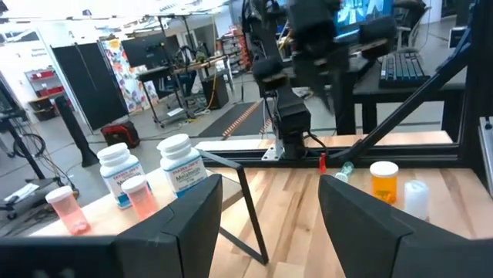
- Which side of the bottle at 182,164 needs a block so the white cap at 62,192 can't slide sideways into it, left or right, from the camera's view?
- Left
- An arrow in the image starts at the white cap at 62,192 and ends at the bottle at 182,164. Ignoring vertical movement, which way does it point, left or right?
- Right
